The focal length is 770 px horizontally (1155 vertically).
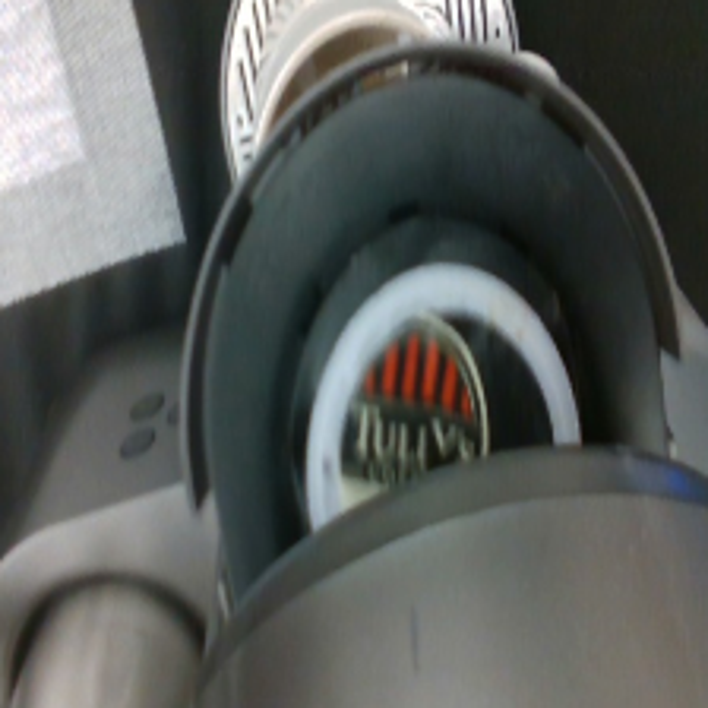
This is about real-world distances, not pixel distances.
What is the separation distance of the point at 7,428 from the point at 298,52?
26.8 centimetres

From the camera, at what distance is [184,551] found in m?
0.33

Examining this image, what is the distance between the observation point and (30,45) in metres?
0.40

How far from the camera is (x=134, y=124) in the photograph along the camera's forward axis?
0.41 metres

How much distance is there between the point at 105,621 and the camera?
328mm

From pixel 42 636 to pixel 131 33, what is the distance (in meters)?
0.20

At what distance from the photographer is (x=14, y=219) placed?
424 millimetres

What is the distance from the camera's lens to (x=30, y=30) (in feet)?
1.30

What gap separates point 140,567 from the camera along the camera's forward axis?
1.085 ft

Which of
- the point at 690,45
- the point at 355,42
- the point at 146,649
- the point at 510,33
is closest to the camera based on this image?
the point at 355,42

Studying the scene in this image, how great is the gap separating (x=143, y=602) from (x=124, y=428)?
0.06 metres

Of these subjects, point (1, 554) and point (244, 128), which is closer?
point (1, 554)

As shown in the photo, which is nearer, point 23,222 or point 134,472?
point 134,472

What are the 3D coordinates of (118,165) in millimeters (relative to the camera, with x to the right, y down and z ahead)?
(-132, -67, 417)

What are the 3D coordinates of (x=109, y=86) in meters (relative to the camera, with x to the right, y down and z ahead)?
(-0.133, -0.092, 0.405)

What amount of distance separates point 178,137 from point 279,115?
0.13 metres

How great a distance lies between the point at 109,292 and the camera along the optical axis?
43.6cm

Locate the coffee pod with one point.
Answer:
(425, 415)
